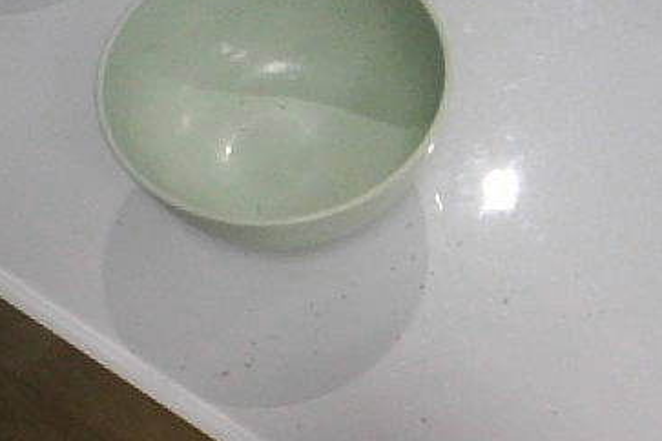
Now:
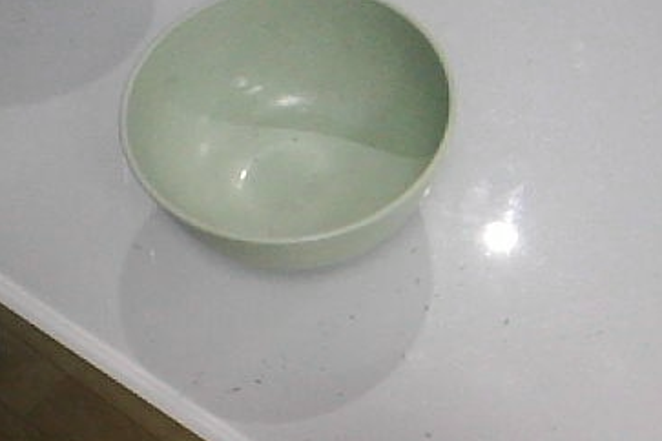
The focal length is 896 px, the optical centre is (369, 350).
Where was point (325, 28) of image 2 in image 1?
out of view
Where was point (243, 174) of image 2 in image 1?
[228, 146]
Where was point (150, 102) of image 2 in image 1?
[129, 72]
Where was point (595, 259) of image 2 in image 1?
[597, 233]
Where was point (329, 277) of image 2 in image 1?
[320, 255]
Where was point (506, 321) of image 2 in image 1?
[504, 300]
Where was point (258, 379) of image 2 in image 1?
[247, 363]
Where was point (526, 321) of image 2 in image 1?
[525, 300]
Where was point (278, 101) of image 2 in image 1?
[264, 67]
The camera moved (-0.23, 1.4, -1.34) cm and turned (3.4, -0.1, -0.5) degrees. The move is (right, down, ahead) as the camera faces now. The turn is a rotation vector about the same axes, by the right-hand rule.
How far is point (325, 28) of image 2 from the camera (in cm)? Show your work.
Same point in image 1: out of view, so can't triangulate
Depth by eye ≈ 39.4 cm
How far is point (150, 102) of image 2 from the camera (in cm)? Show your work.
Same point in image 1: (129, 72)
Lens distortion: small
With the camera's turn undone = (129, 72) rotated by (-3.4, 0.1, 0.5) degrees = (137, 127)
Disparity in y = 127 − 102 = 25 px
Pixels from centre = 127 − 350 = -223 px
Depth = (focal length × move down − pixels from centre × move ahead) / disparity = (896 × 1.4 − (-223) × (-1.34)) / 25 = (1254.4 − 298.82) / 25 = 955.58 / 25 = 38.2 cm
